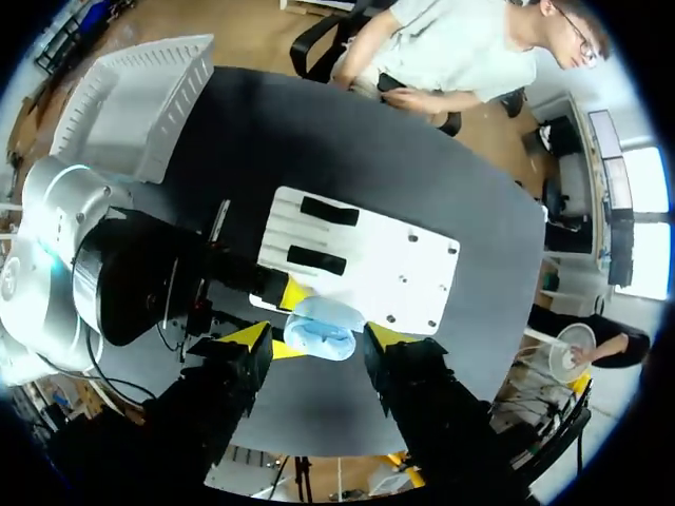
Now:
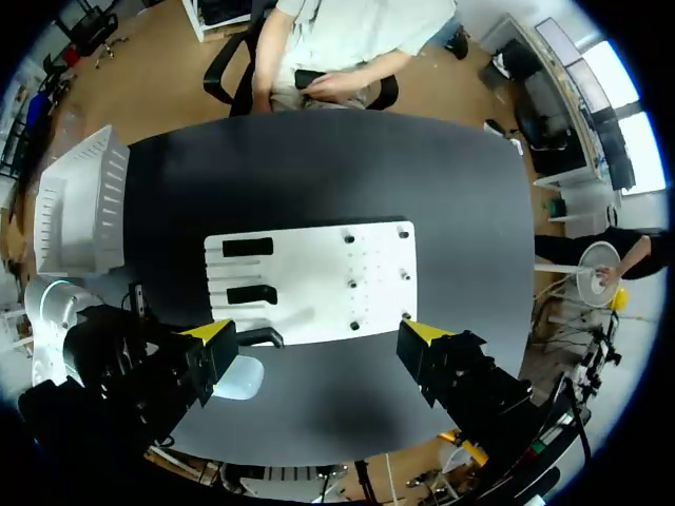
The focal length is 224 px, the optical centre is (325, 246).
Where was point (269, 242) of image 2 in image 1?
[350, 215]
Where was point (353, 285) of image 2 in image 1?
[404, 280]
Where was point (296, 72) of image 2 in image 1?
[381, 74]
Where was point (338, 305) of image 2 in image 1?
[386, 294]
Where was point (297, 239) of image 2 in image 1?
[373, 222]
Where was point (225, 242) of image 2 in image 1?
[306, 199]
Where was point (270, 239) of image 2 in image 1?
[355, 212]
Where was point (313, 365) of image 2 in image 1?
hidden
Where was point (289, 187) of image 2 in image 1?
[375, 172]
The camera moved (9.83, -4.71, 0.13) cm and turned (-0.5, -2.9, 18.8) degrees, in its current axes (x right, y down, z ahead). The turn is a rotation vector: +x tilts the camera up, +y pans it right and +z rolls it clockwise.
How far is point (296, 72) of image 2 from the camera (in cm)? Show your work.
Match in image 1: (381, 74)
Lens distortion: too large to triangulate
Estimated depth ≈ 50.0 cm
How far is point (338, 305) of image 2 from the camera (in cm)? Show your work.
Match in image 1: (386, 294)
Lens distortion: small
Without the rotation = (386, 294) rotated by (0.5, 2.9, -18.8) degrees = (410, 268)
Disparity in x = 410 − 338 = 72 px
Pixels from centre = 410 − 325 = 85 px
Depth = (focal length × move right − pixels from centre × move ahead) ÷ disparity = (224 × 9.83 − 85 × 0.13) ÷ 72 = (2201.92 − 11.05) ÷ 72 = 2190.87 ÷ 72 = 30.4 cm
